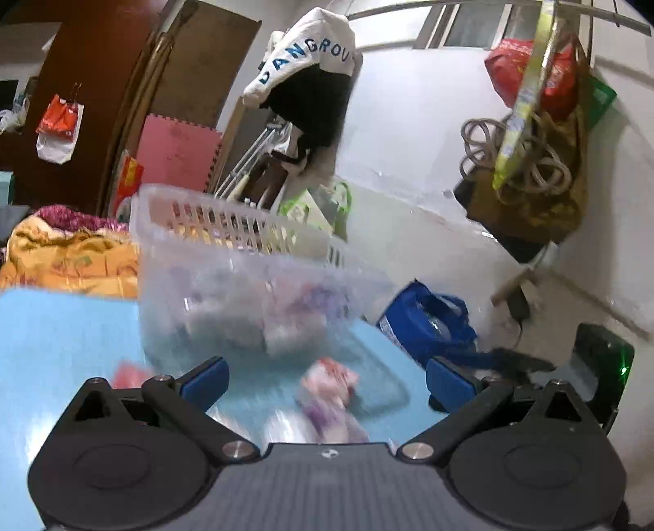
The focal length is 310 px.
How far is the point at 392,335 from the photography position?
796mm

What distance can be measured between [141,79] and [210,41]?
27.84 inches

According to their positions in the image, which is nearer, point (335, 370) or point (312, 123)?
point (335, 370)

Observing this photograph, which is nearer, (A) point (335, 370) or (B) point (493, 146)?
(A) point (335, 370)

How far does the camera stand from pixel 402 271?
0.970 meters

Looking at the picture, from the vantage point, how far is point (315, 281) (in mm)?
261

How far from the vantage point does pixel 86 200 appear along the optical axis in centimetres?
158.9

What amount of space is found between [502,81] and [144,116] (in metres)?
2.441

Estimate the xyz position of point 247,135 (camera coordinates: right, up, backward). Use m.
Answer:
(-0.631, 1.221, -2.134)

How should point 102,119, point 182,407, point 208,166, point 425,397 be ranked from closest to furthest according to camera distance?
point 182,407 < point 425,397 < point 102,119 < point 208,166

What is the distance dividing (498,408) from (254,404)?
22.3 cm

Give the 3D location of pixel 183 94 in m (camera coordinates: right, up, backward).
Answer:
(-1.219, 1.651, -1.980)

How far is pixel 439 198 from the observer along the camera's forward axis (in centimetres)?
87.2

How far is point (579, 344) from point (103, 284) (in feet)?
2.921

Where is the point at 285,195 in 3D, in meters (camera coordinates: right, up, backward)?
(-0.222, 0.499, -1.545)

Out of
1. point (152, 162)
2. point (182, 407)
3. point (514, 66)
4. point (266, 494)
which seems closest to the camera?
point (266, 494)

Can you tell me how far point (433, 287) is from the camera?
2.864 feet

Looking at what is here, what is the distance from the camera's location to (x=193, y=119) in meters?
2.167

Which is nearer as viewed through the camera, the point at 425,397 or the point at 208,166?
the point at 425,397

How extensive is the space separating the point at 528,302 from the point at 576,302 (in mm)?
129

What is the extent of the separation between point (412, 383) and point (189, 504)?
0.411 meters

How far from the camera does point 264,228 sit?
1.336 feet

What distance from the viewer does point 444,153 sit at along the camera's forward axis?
85.9cm
